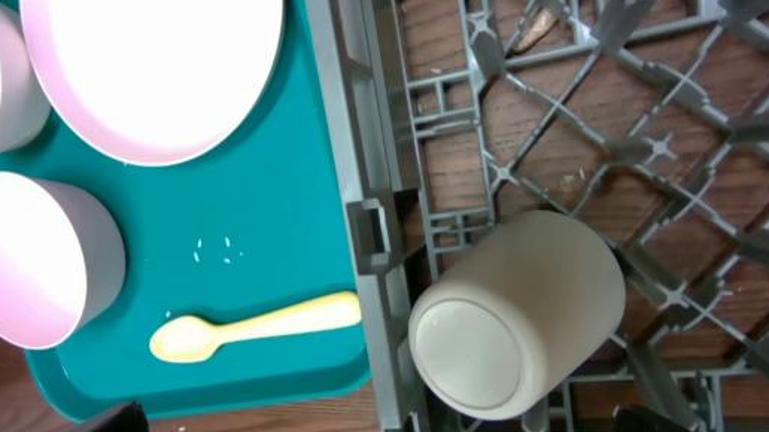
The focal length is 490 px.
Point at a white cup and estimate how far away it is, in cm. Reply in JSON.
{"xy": [520, 310], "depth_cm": 16.3}
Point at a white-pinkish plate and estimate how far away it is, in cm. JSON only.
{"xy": [152, 54], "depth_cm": 30.9}
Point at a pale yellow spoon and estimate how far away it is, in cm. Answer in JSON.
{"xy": [190, 337], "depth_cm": 33.1}
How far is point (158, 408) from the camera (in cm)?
35.2
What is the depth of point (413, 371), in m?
0.218
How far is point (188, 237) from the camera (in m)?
0.330
